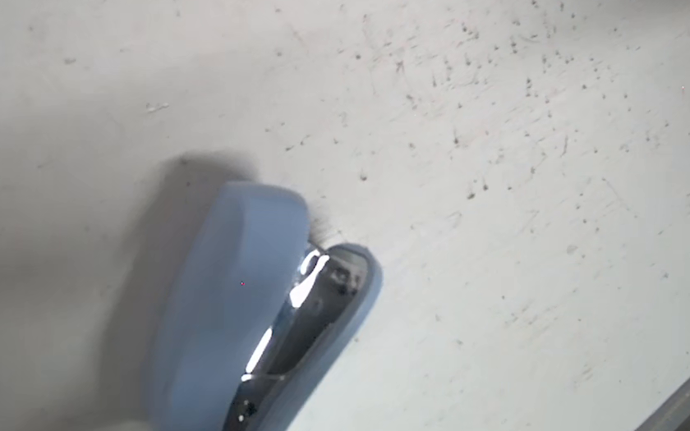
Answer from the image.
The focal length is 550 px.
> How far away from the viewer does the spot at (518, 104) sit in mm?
About 196 millimetres.
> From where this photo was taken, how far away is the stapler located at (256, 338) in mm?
Somewhere near 120 millimetres.
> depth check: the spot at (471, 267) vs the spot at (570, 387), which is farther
The spot at (570, 387) lies farther out.
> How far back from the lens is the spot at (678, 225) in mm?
About 256 millimetres from the camera.
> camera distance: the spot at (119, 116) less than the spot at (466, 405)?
Yep.
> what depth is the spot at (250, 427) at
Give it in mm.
Its depth is about 125 millimetres.
